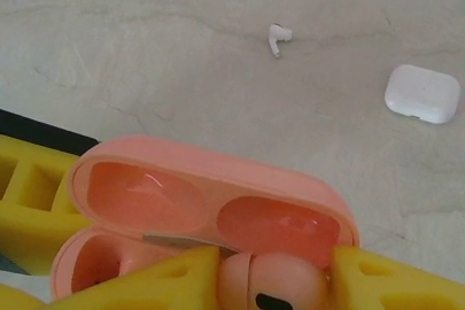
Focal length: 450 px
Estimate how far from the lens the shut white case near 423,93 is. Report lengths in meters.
Approx. 0.380 meters
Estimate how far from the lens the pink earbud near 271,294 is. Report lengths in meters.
Approx. 0.085 meters
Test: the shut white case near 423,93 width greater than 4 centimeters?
Yes
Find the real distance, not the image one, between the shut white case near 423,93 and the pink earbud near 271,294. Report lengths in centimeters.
Approx. 32.6 centimeters
